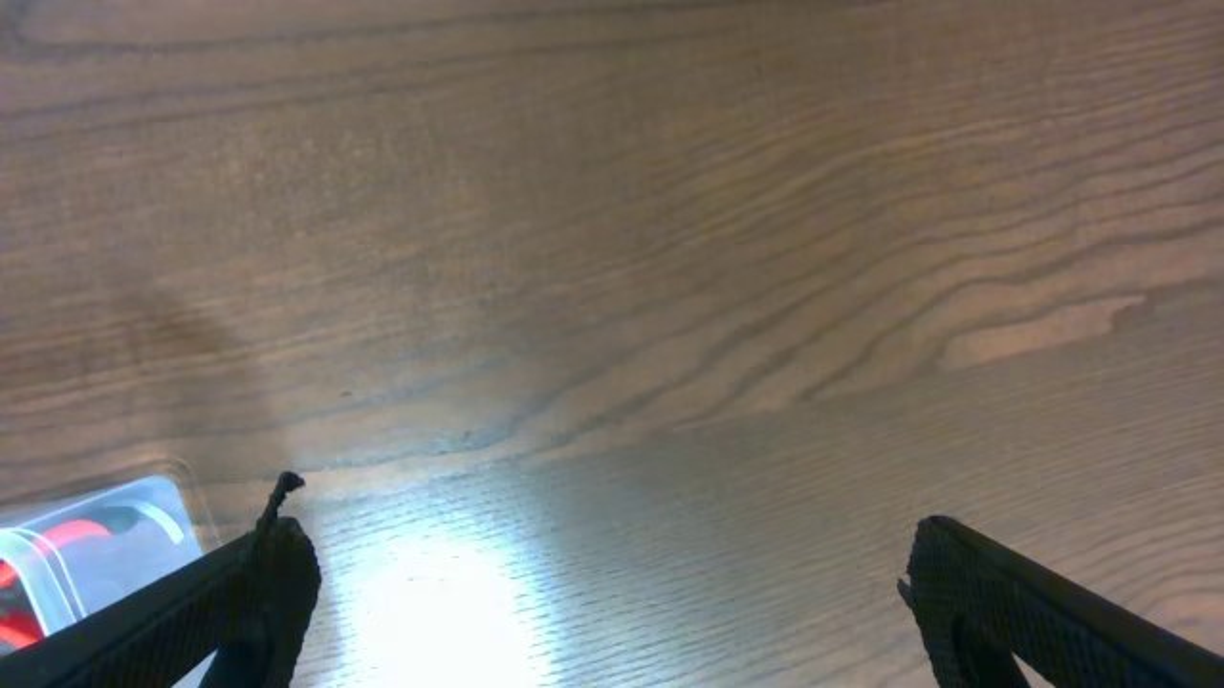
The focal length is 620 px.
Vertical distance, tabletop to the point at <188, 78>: 0.000 metres
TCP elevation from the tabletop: 0.218 metres
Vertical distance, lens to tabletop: 0.309 metres
